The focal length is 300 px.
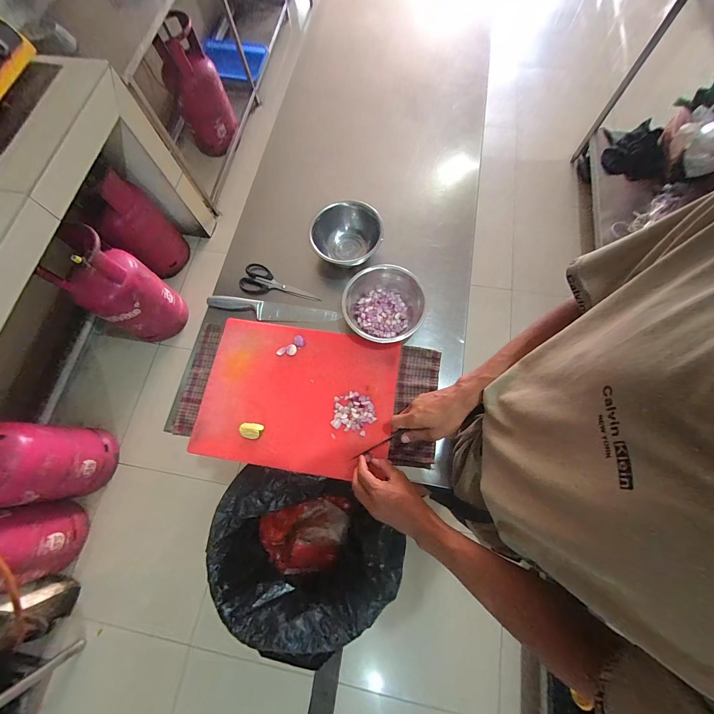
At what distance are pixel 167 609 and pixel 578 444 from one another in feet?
6.088

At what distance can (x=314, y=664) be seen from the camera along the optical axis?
2.492 ft

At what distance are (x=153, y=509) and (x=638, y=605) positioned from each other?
1.748 meters

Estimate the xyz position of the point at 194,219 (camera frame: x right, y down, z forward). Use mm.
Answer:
(-884, -745, 1649)

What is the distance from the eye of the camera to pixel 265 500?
834 millimetres

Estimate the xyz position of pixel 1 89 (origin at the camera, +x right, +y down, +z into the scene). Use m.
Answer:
(-1.128, -0.848, 0.964)

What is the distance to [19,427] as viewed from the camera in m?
1.114

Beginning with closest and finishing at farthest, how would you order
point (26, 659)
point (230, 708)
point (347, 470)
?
point (347, 470) → point (26, 659) → point (230, 708)

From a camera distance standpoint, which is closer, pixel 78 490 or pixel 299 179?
pixel 299 179

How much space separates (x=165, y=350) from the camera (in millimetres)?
1578

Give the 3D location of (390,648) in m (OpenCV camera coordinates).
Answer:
(0.137, 1.200, 1.252)

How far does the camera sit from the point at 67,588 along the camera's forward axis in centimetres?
122.1

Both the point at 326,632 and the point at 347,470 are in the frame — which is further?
the point at 326,632

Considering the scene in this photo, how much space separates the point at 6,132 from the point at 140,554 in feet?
5.536

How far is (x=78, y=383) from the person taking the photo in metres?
1.546

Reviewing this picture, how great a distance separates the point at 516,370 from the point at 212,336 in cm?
61.4

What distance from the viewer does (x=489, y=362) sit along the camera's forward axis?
0.487m

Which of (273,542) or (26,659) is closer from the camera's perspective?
(273,542)

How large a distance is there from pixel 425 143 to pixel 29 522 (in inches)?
76.85

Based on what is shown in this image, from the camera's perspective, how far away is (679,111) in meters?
1.407

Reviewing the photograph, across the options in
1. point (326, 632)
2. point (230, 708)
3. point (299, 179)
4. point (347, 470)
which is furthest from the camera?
point (230, 708)

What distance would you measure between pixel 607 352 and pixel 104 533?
1.880 m

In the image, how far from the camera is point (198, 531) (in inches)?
58.14
